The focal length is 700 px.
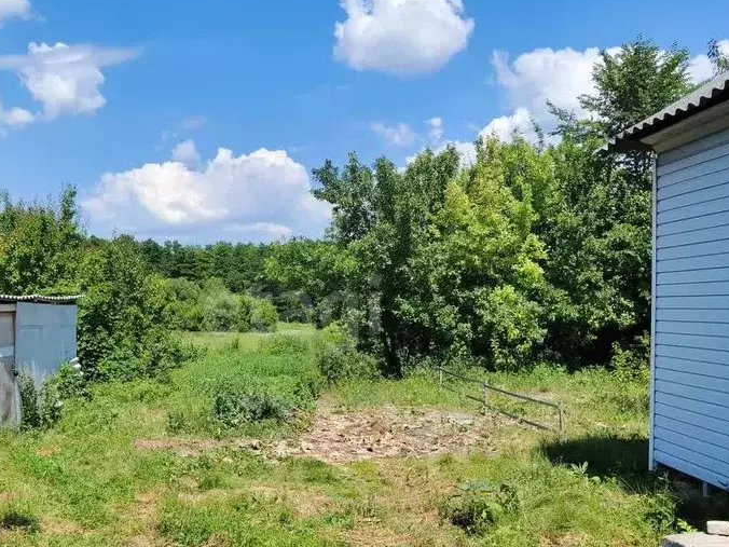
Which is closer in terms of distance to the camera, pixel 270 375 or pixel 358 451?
pixel 358 451

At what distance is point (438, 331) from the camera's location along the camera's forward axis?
1958cm

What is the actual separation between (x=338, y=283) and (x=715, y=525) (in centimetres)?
1563

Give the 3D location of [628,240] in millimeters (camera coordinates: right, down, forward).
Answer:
(7026, -860, 19665)

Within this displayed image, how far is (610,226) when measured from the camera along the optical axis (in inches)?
801

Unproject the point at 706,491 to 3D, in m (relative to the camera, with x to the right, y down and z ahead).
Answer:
(3.32, 2.14, 7.06)

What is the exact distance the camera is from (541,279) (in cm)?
2017

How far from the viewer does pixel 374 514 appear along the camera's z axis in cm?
696

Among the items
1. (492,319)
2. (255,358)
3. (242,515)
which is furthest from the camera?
(255,358)

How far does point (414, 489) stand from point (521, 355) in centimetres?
1213

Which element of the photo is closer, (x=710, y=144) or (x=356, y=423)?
(x=710, y=144)

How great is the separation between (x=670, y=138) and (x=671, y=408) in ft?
9.43

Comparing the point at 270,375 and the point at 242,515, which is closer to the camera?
the point at 242,515

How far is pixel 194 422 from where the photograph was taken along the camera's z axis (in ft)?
37.8

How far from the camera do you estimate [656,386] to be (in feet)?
26.8

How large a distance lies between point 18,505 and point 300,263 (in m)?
14.3

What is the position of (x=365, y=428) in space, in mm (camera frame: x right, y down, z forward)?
(-4, 2723, 12105)

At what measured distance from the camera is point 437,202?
21.2 m

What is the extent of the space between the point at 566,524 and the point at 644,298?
15.1 meters

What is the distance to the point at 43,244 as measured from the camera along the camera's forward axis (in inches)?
706

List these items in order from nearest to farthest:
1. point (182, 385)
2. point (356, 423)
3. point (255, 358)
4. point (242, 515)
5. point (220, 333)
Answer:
point (242, 515) → point (356, 423) → point (182, 385) → point (255, 358) → point (220, 333)

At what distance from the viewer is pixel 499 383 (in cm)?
1708

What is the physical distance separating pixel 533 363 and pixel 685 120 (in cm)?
1348
